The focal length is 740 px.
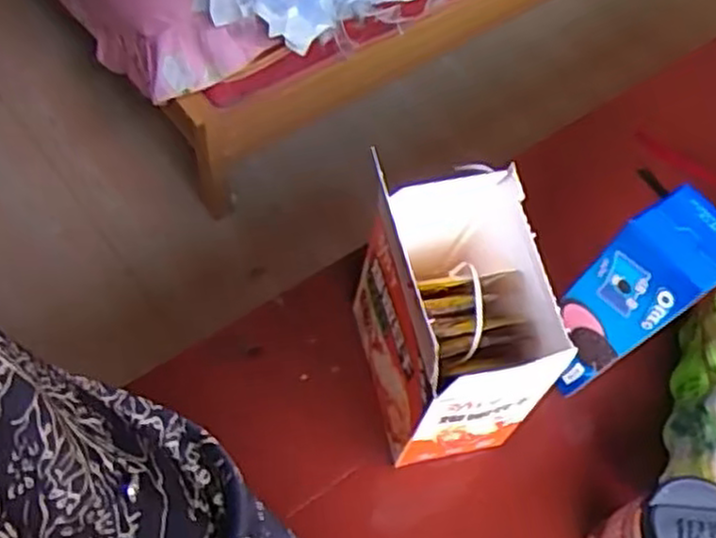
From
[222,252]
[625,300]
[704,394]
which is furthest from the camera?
[222,252]

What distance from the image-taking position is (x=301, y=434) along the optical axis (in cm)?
53.5

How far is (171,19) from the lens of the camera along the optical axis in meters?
1.257

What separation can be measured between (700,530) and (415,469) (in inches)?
7.21

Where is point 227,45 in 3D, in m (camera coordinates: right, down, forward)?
(-0.225, -0.384, 1.283)

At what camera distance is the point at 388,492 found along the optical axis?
0.517 m

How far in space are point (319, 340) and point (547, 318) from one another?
0.185 meters

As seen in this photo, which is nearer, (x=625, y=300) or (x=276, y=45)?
(x=625, y=300)

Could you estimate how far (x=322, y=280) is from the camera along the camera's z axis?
593 millimetres

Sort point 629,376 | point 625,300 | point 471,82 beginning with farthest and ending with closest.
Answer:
1. point 471,82
2. point 629,376
3. point 625,300

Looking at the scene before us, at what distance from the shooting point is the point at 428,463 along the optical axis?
1.728ft

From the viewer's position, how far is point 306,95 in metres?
1.523

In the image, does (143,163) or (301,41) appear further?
(143,163)

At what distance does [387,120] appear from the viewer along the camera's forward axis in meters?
1.991

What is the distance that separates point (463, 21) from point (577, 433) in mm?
1381

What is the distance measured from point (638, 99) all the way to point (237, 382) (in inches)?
18.22

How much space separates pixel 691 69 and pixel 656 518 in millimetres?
505

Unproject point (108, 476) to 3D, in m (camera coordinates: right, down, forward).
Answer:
(-0.096, 0.080, 0.281)

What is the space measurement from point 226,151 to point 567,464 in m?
1.114

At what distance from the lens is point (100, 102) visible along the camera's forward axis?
1.826 metres

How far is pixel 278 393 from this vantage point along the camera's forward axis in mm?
553

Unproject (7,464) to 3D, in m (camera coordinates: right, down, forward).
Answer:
(-0.118, 0.066, 0.244)

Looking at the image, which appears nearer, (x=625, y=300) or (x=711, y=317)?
(x=625, y=300)
